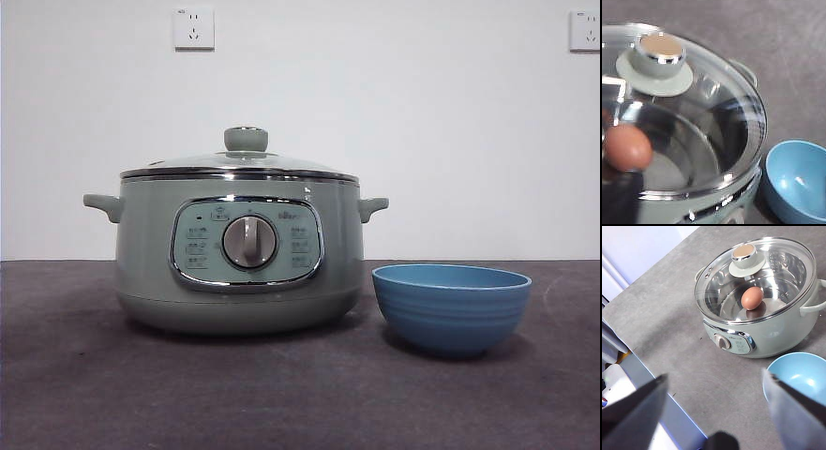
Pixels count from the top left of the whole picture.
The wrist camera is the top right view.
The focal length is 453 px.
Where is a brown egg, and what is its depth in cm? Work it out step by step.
Position in the image: (627, 147)
Endpoints: (602, 147), (651, 147)
Size in pixels = 651 − 602 = 49 px
True size ≈ 5.0 cm
Distance from the camera = focal length × true size ÷ size in pixels = 453 × 5.0 ÷ 49 = 46.2 cm
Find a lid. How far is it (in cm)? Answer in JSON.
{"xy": [660, 61], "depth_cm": 39.2}
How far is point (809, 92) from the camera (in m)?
0.786
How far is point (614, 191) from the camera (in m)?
0.094
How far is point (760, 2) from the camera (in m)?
1.042
